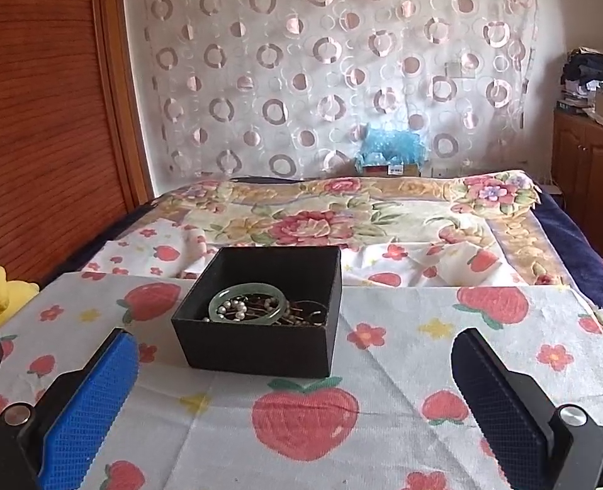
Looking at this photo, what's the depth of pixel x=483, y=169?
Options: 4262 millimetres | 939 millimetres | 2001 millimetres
2001 millimetres
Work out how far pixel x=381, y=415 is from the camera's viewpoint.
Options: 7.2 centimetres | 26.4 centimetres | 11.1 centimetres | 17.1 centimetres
26.4 centimetres
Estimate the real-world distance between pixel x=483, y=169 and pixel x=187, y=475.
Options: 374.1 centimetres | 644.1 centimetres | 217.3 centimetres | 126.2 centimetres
217.3 centimetres
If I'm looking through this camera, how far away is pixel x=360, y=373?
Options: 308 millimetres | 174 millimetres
308 millimetres
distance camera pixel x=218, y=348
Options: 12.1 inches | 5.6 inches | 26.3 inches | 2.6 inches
12.1 inches
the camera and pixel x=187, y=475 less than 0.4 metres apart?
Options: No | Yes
Yes
